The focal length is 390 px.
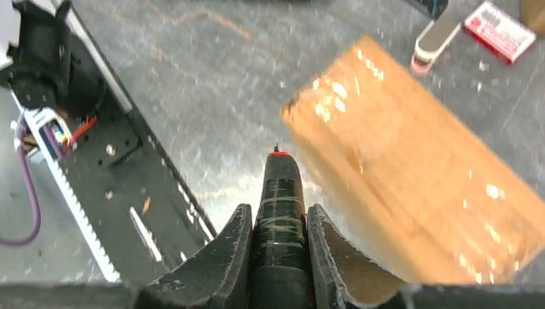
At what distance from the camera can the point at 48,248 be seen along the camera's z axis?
46.9cm

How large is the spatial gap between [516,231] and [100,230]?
422 mm

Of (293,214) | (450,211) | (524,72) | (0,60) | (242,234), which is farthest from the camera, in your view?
(524,72)

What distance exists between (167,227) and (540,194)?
0.400 metres

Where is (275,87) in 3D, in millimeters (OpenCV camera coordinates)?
(4, -79, 473)

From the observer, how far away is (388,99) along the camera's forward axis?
0.243 m

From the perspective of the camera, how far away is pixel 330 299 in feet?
0.257

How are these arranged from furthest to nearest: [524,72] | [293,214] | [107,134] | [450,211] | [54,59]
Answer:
[107,134], [524,72], [54,59], [450,211], [293,214]

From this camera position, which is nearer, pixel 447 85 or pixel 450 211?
pixel 450 211

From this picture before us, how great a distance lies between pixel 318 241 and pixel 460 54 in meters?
0.414

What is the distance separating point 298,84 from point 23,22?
0.926 ft

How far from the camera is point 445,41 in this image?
0.412 meters

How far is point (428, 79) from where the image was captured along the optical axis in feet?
1.447

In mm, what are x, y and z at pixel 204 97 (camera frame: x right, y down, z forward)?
(-82, -69, 487)

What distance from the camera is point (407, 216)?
8.74 inches

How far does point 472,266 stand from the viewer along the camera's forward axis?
209mm

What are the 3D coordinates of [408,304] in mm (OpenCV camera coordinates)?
(13, 15, 37)

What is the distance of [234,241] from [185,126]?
393mm

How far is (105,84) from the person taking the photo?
0.510m

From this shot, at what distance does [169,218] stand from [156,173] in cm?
5.8

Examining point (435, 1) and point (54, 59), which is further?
point (54, 59)

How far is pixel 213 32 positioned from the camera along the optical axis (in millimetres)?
510

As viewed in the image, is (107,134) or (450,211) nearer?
(450,211)
